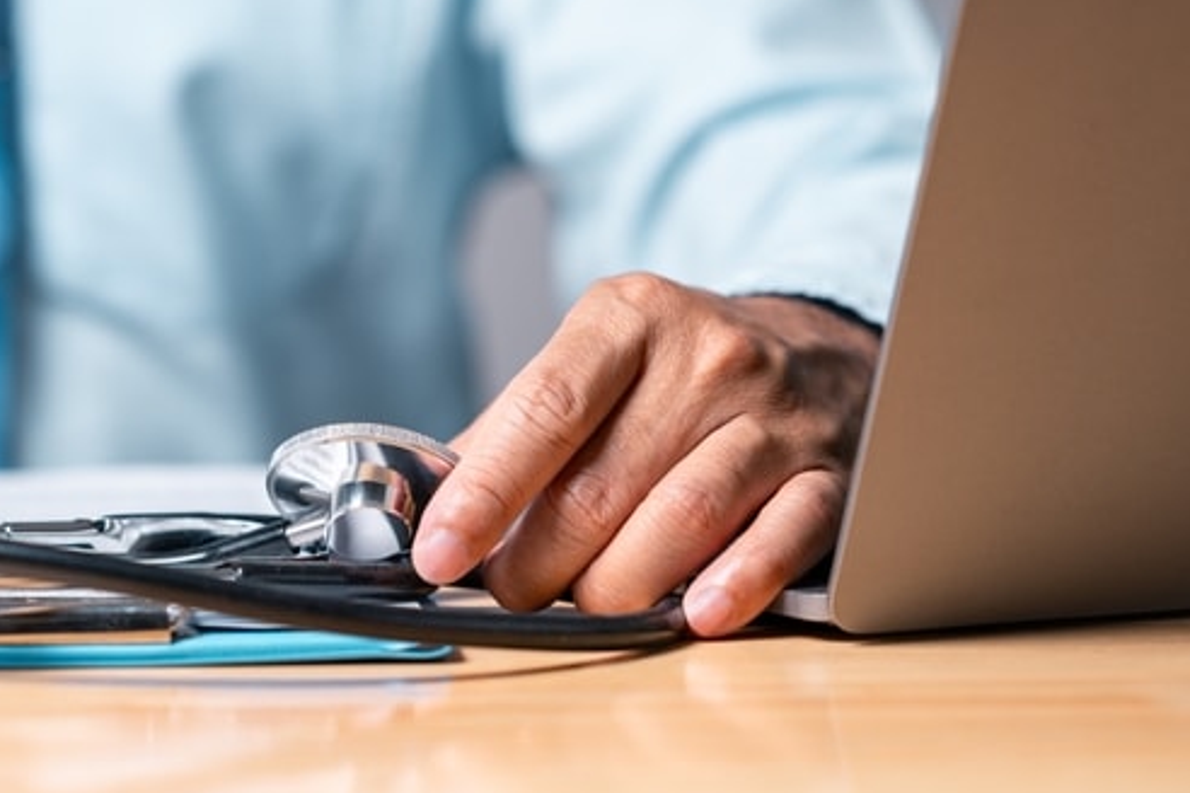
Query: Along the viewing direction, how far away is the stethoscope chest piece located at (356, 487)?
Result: About 81.0 centimetres from the camera.
